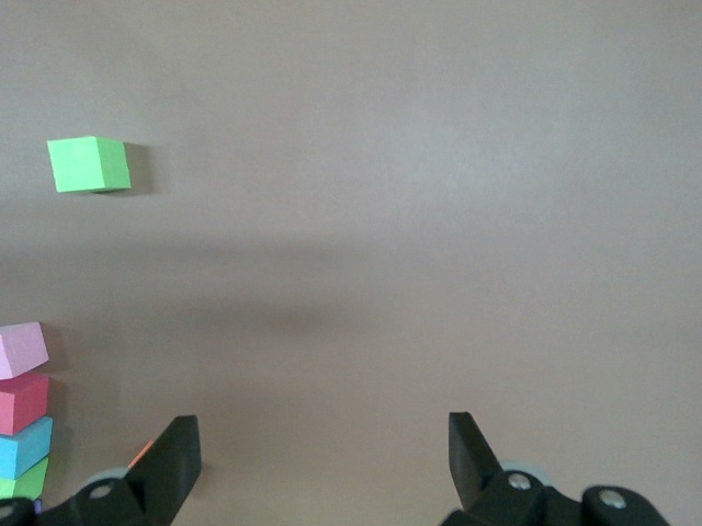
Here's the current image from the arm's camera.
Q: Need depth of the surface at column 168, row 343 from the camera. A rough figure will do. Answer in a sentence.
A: The photo places the surface at column 168, row 343 at a depth of 600mm.
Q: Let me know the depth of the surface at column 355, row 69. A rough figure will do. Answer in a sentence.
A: The surface at column 355, row 69 appears at a camera distance of 525mm.
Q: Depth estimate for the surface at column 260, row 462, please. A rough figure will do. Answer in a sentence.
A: From the lens, the surface at column 260, row 462 is about 621mm away.
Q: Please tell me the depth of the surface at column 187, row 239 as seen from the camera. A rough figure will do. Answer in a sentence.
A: The depth of the surface at column 187, row 239 is 574mm.
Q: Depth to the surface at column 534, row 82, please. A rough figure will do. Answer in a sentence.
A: The range from the camera to the surface at column 534, row 82 is 515mm.
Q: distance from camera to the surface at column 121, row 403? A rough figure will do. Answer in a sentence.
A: Measured from the camera, the surface at column 121, row 403 is 620mm away.
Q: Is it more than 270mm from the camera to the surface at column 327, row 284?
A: yep
